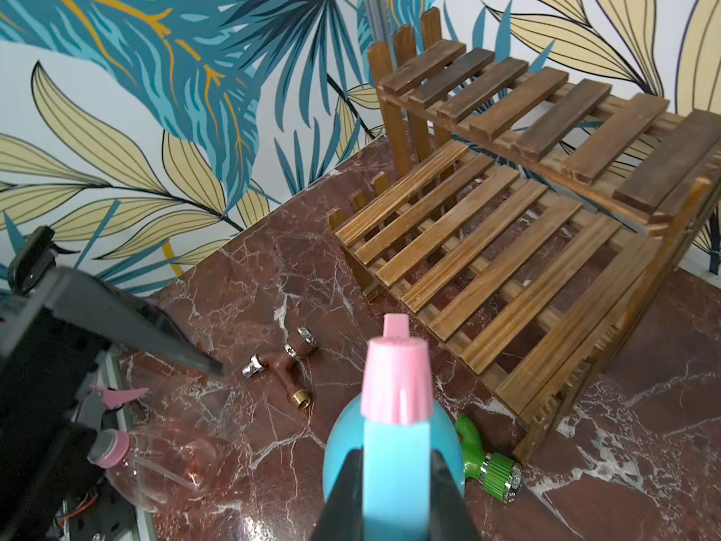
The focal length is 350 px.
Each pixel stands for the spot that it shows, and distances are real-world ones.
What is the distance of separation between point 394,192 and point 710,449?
16.79 inches

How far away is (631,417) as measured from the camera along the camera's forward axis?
0.36m

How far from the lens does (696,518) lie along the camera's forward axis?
303 millimetres

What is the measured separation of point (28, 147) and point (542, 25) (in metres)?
0.74

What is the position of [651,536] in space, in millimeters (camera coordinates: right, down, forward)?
(276, 234, 307)

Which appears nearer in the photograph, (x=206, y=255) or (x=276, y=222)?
(x=276, y=222)

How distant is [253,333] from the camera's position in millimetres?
575

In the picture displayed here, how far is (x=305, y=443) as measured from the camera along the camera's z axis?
45.3 centimetres

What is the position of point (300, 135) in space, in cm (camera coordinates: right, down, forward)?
(-12.5, -27.0, 76.1)

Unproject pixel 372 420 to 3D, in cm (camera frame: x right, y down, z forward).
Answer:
(0.3, 2.8, 7.0)

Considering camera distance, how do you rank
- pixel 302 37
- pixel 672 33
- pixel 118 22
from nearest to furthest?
pixel 672 33
pixel 118 22
pixel 302 37

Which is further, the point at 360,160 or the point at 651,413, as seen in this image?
the point at 360,160

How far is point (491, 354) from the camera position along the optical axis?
0.963 feet

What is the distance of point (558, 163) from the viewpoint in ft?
0.78

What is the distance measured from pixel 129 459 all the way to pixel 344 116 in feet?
2.24

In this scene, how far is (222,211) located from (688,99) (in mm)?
765

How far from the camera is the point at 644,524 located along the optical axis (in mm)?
312

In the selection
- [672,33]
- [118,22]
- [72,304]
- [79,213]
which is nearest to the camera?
[72,304]

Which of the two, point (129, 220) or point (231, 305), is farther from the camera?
point (129, 220)

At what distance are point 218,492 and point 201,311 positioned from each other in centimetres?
28.2

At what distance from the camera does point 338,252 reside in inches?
24.55

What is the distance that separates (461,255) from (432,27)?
23.5cm

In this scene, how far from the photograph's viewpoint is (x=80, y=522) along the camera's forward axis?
0.47 meters
